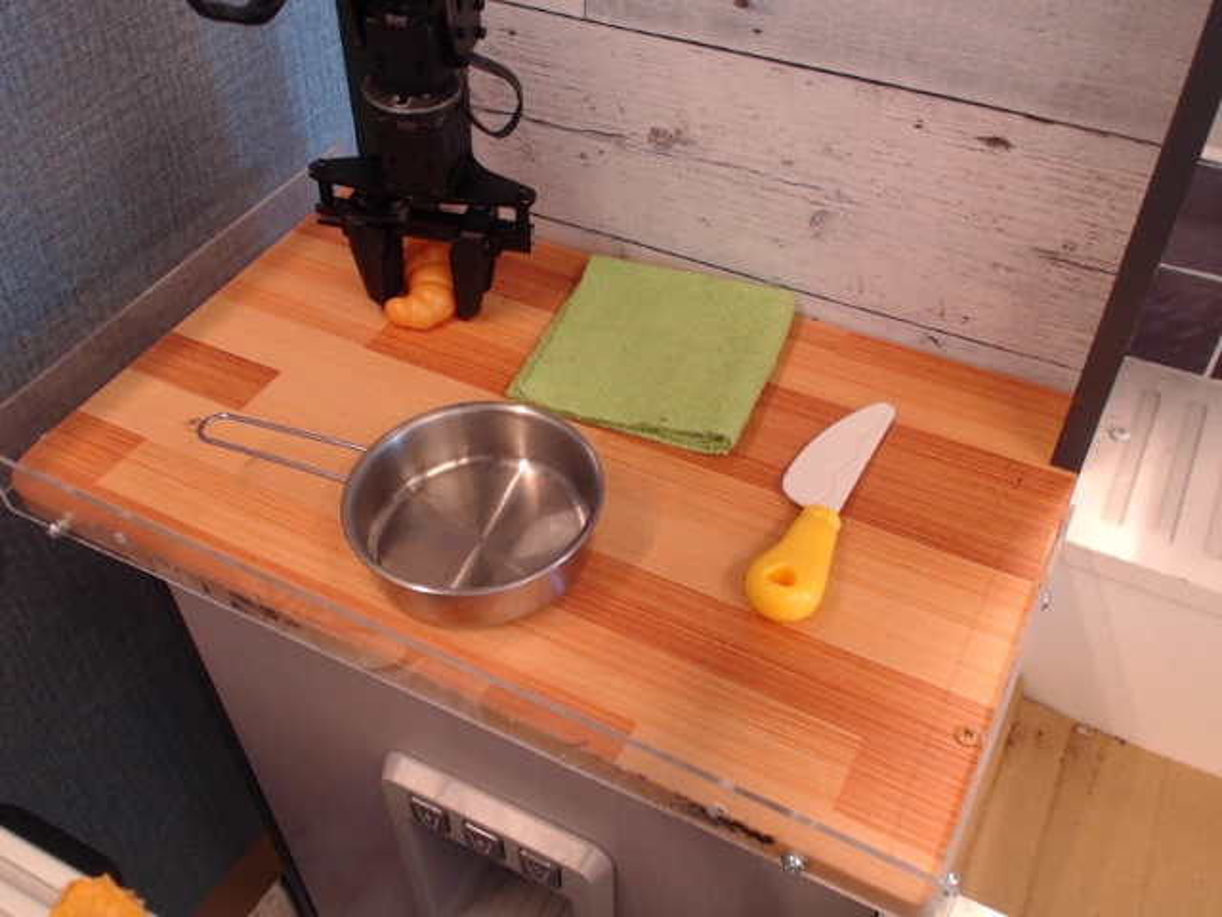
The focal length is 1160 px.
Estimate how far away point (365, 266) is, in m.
0.546
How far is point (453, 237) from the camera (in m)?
0.525
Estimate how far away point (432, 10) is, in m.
0.469
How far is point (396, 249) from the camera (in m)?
0.567
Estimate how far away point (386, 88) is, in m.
0.481
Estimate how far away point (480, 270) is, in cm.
53.2
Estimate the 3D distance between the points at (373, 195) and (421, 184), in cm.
3.8
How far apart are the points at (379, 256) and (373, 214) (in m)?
0.021
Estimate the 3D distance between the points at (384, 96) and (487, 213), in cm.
7.0
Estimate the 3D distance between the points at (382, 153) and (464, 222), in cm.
4.7
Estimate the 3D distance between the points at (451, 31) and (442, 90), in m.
0.030
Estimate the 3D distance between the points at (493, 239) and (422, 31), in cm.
10.0
